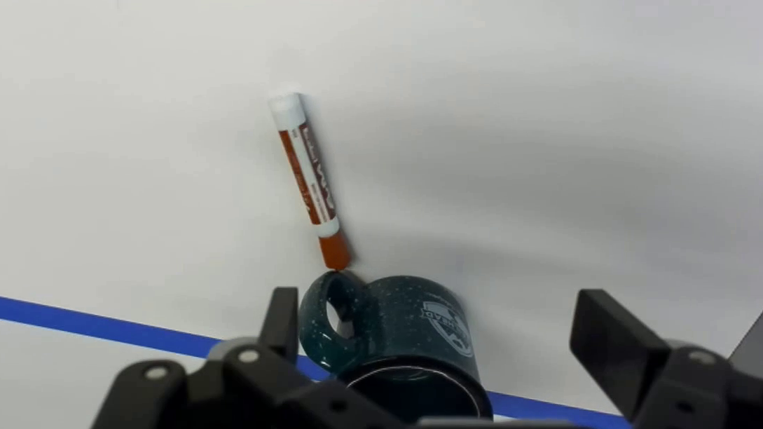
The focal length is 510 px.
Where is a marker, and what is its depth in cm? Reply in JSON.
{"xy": [287, 111], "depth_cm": 30.6}
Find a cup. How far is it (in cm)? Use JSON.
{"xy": [403, 359], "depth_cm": 28.6}
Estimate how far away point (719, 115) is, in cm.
28.9
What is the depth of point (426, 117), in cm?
30.7
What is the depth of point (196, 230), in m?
0.362
